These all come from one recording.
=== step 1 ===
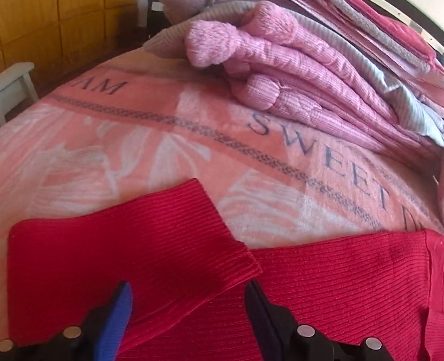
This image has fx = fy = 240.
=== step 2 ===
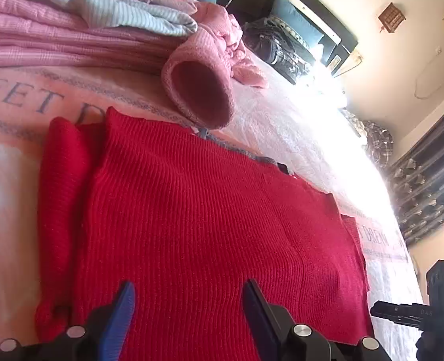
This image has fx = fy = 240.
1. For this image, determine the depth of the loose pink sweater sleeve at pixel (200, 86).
about 29.5 cm
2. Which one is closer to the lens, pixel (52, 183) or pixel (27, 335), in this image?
pixel (27, 335)
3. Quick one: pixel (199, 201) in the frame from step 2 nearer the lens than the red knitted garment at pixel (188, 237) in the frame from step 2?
no
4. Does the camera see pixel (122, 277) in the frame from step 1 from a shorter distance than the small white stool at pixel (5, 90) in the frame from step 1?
yes
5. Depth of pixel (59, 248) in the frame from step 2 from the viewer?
about 12.2 cm
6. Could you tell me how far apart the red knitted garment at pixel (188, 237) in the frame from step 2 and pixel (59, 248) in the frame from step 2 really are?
about 9.8 cm
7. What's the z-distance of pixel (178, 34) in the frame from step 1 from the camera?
about 26.5 cm
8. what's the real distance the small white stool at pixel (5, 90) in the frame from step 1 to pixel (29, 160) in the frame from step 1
about 95.7 cm
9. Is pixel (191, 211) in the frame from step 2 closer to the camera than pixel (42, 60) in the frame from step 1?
yes
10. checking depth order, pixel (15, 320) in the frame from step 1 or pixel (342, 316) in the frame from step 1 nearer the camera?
pixel (15, 320) in the frame from step 1
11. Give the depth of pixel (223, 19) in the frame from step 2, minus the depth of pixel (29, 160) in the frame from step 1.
37.8 cm
